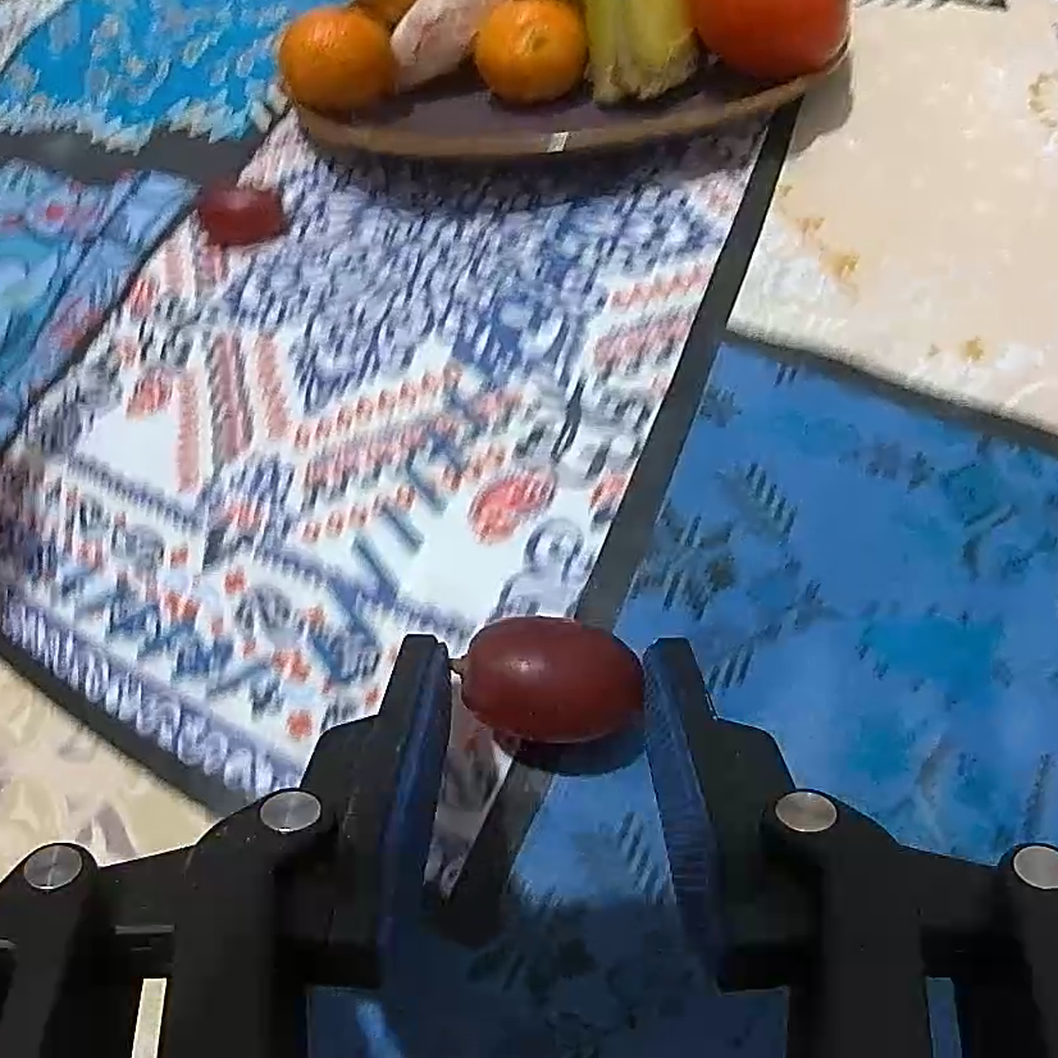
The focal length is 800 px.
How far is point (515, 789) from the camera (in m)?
0.129
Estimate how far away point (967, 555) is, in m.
0.144
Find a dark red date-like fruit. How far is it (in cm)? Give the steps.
Pixel: (536, 678)
Edge pixels: (547, 741), (556, 617)
Size in pixels = sqrt((556 - 547)^2 + (741 - 617)^2) = 124 px
Real size: about 1.9 cm
Distance from the camera = focal length * real size / size in pixels = 800 * 1.9 / 124 = 12.3 cm
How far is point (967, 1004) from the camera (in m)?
0.059
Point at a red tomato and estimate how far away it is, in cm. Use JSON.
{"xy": [770, 8], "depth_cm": 18.4}
